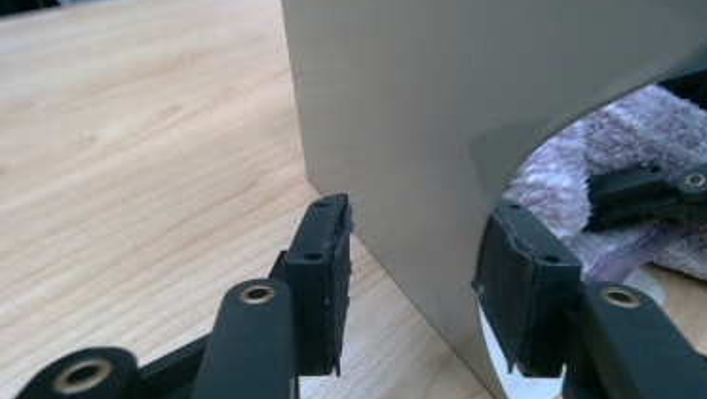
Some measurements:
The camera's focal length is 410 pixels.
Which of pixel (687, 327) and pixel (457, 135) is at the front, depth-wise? Pixel (457, 135)
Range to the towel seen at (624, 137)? About 14.1 cm
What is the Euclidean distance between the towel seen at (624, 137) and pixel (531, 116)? About 10.0 cm
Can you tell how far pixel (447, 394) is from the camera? About 12.7 cm
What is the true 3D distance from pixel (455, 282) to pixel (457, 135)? About 4.2 cm
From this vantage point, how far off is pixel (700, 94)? About 14.7 cm
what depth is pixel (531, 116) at About 6.7 cm
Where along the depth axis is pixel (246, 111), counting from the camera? About 25.2 cm
